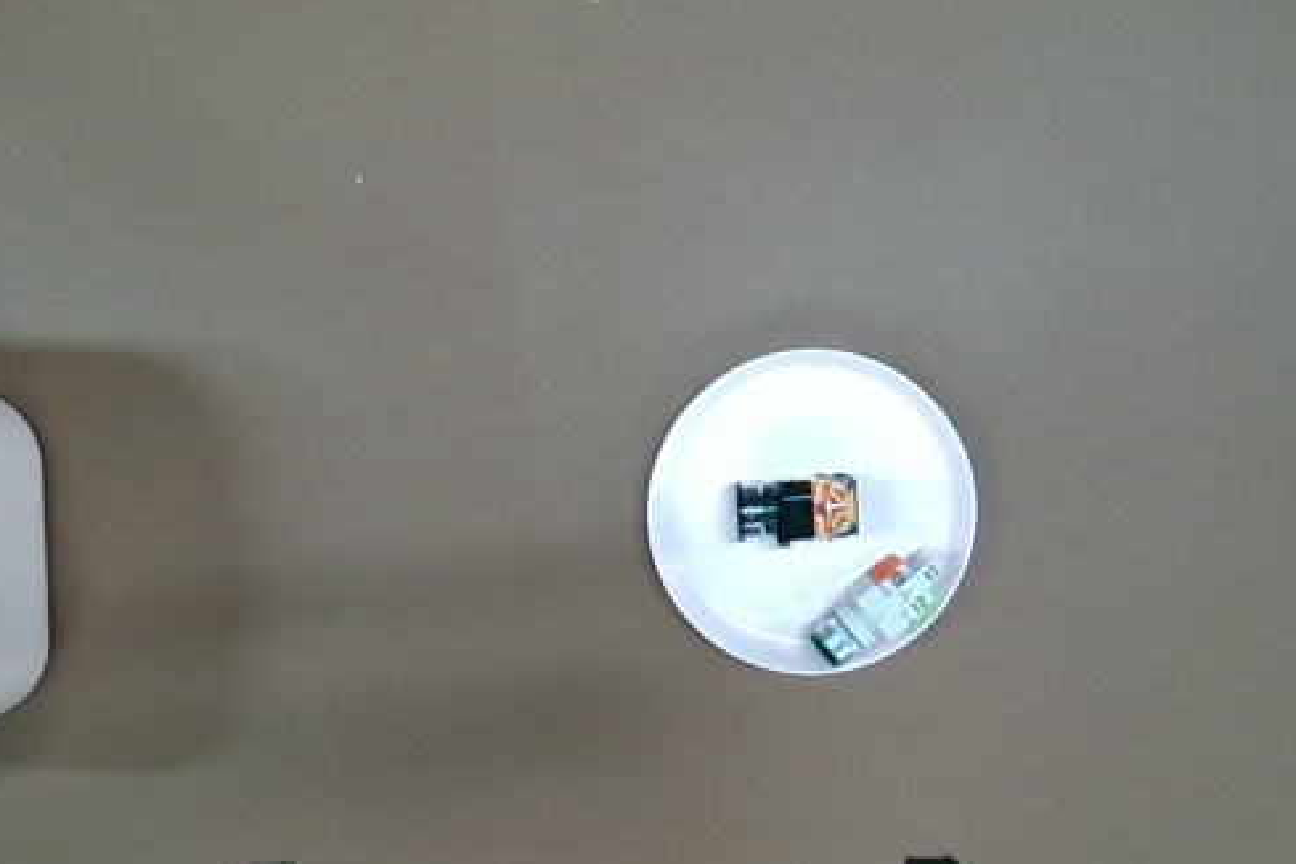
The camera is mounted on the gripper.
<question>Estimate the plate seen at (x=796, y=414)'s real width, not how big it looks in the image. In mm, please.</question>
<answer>about 190 mm</answer>
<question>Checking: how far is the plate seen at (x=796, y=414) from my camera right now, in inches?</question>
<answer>about 23.4 in</answer>
